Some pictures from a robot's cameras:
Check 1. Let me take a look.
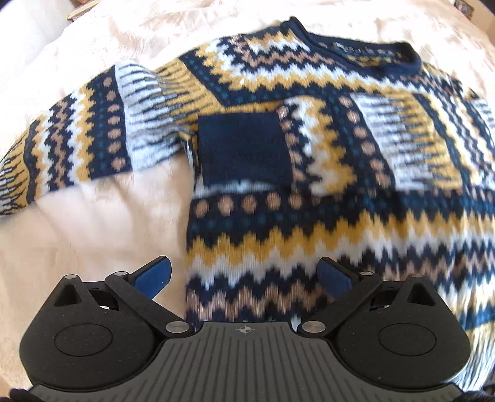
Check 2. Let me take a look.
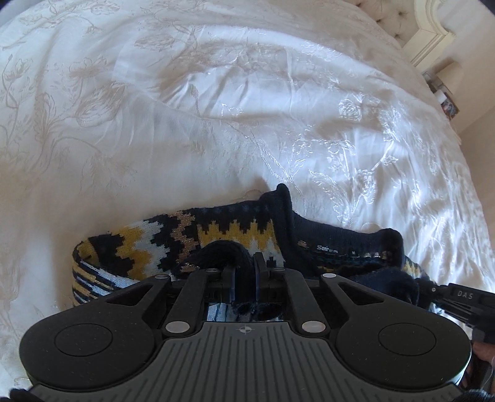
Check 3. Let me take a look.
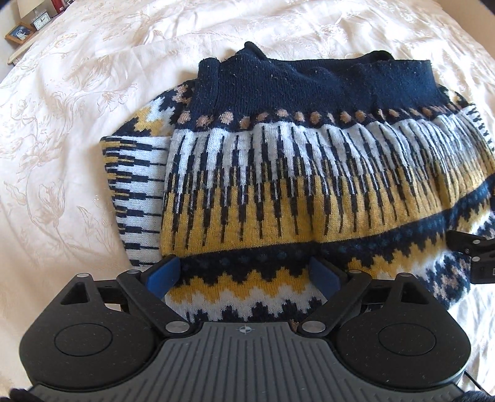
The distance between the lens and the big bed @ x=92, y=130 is 17.7 cm.
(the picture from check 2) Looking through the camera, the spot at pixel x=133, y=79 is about 20.2 cm away.
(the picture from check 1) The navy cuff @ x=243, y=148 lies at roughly 16.8 cm from the camera.
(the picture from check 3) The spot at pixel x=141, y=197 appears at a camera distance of 15.3 cm.
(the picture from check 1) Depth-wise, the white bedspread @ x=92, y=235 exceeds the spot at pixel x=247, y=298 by 2.5 cm.
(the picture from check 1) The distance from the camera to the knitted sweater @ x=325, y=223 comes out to 14.8 cm.
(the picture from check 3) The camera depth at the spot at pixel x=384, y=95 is 18.4 cm.
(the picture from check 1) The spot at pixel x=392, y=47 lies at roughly 21.8 cm from the camera.
